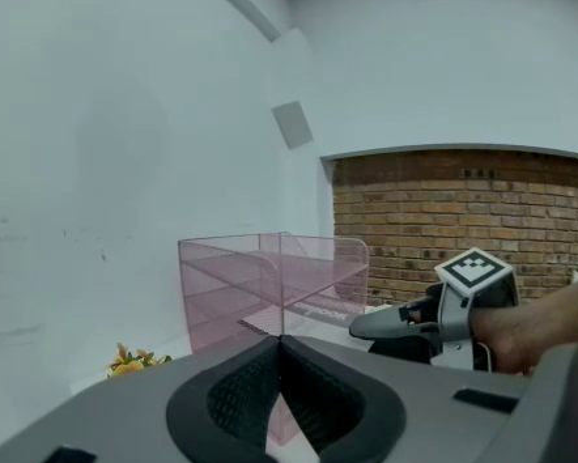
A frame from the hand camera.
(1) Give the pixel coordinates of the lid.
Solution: no lid in this image
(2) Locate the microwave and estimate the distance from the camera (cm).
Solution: not in the image
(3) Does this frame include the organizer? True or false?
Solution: true
